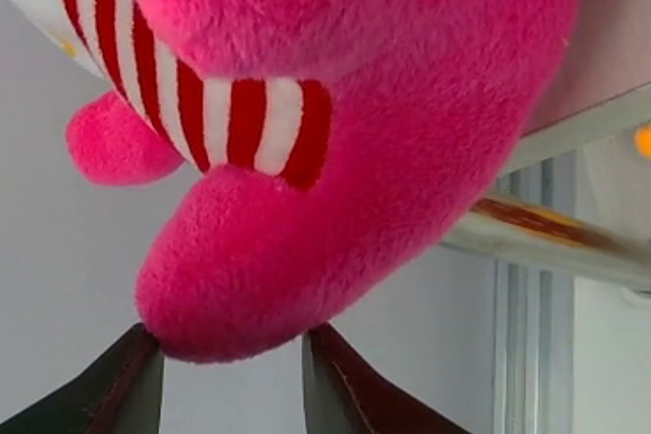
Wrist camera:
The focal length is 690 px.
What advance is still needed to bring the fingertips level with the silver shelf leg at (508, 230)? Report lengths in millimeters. around 84 mm
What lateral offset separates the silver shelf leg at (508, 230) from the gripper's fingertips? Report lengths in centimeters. right by 10.0 cm
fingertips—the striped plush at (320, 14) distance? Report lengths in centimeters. around 8.8 cm
